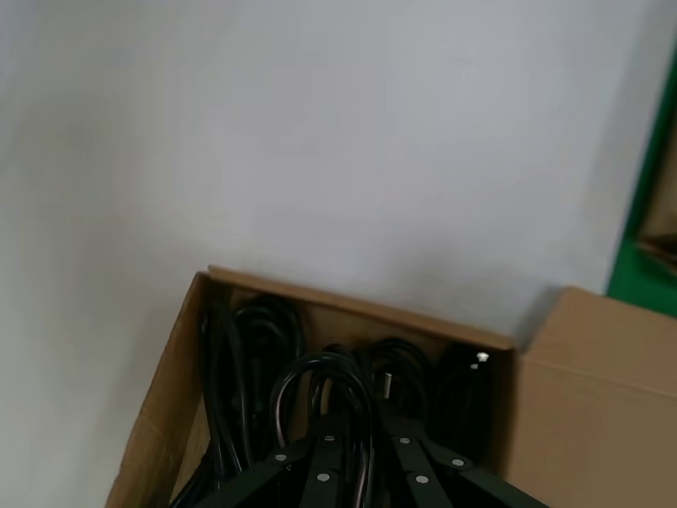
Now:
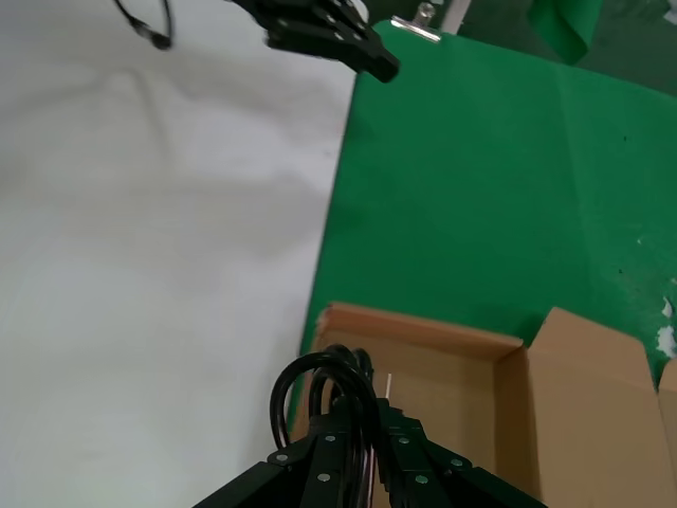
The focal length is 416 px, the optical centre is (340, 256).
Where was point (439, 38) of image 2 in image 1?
out of view
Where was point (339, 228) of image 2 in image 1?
out of view
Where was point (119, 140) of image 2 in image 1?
out of view
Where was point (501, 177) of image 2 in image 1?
out of view
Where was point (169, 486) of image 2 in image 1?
[539, 101]
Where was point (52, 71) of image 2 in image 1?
out of view
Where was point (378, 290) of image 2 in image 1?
out of view
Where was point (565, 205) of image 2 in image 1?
out of view
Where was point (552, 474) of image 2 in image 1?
out of view
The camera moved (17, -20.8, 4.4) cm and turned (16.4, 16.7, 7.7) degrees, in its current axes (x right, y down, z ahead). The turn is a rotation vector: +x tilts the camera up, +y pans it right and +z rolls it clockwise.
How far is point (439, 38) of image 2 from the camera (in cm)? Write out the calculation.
Same point in image 1: out of view, so can't triangulate
Estimated depth ≈ 59.9 cm
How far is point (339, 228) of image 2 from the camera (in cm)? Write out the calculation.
Same point in image 1: out of view, so can't triangulate
Estimated depth ≈ 43.9 cm
